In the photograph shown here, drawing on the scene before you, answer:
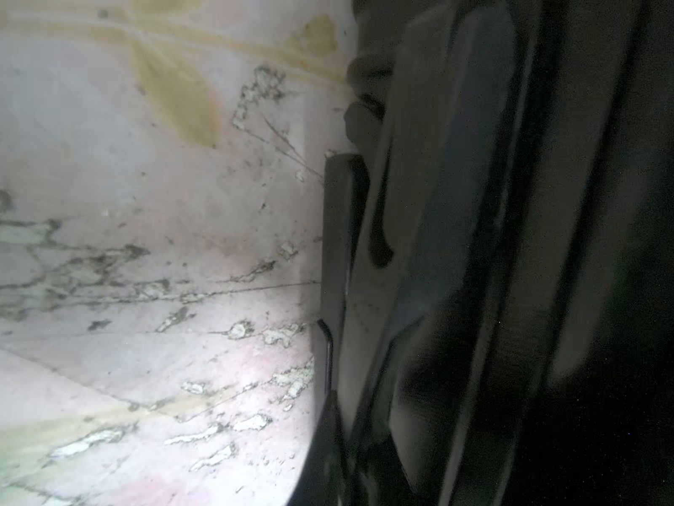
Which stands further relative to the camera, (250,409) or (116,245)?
(250,409)

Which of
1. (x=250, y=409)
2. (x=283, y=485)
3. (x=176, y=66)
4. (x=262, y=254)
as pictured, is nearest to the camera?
(x=176, y=66)

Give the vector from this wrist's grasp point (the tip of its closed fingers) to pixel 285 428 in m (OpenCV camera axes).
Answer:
(-0.033, 0.039, 0.059)

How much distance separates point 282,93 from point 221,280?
0.221 feet

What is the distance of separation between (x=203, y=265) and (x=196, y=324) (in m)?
0.022

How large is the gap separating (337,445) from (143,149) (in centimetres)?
9.4

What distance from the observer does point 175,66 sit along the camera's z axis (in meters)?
0.083

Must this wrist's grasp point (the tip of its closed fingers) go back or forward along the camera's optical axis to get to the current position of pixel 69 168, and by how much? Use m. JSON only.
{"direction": "back", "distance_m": 0.019}

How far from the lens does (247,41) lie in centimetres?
9.0

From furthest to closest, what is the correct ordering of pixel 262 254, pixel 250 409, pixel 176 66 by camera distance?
pixel 250 409 → pixel 262 254 → pixel 176 66

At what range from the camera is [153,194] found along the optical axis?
0.089m

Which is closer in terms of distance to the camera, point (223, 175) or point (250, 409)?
point (223, 175)

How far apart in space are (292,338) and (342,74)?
0.111 m

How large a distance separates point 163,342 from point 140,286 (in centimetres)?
2.2

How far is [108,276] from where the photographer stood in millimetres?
89

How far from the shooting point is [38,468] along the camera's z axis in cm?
9.4

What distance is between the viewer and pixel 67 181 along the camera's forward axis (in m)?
0.078

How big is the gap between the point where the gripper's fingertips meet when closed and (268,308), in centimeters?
5.3

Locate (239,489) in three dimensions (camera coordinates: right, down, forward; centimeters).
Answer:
(-4.9, 11.2, 14.8)

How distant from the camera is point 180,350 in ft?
0.357

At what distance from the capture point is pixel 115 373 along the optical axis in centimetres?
9.9

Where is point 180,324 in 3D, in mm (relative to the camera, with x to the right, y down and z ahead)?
(-56, 24, 106)

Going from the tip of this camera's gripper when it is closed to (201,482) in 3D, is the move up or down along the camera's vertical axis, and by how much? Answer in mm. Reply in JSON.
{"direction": "down", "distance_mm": 48}

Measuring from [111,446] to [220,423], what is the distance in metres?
0.037

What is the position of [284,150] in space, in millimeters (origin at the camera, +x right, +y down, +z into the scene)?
(-19, -36, 108)

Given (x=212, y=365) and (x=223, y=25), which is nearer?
(x=223, y=25)

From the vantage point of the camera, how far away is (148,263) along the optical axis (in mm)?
94
